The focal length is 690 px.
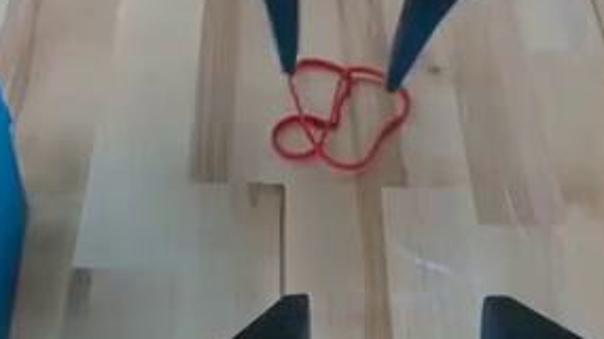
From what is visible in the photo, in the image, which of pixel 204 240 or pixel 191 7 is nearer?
pixel 204 240

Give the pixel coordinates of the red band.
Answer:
(331, 119)

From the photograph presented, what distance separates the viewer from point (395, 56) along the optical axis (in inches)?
11.55

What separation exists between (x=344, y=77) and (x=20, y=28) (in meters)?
0.17

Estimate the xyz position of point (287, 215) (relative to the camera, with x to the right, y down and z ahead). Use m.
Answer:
(-0.006, 0.021, 0.305)

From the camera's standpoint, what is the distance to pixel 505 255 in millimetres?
299

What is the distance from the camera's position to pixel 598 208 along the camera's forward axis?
12.45 inches

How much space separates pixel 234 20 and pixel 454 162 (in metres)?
0.14

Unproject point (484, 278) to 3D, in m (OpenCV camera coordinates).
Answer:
(0.079, 0.048, 0.292)

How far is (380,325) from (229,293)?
2.48 inches

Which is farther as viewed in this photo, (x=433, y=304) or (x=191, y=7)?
(x=191, y=7)

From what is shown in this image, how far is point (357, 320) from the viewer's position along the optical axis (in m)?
0.28

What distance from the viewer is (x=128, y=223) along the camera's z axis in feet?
0.98

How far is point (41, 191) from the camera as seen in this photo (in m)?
0.30

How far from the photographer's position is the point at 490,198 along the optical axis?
317 mm

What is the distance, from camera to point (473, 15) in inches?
15.25

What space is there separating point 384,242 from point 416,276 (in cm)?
2.1
